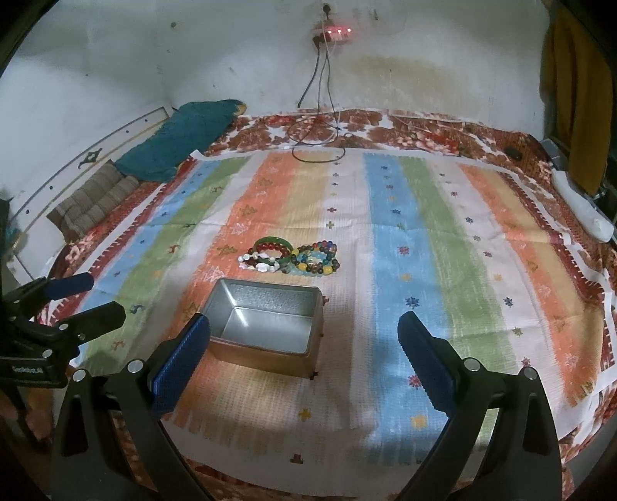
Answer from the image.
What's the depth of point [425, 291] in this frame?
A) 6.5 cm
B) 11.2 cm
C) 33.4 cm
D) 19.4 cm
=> C
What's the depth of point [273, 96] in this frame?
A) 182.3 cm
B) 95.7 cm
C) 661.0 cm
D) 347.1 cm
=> B
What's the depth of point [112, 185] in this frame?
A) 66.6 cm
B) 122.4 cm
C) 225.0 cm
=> A
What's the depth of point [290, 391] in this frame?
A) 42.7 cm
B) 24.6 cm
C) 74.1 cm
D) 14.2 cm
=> B
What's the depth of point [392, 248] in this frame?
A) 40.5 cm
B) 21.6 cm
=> A
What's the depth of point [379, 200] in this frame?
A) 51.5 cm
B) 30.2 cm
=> A
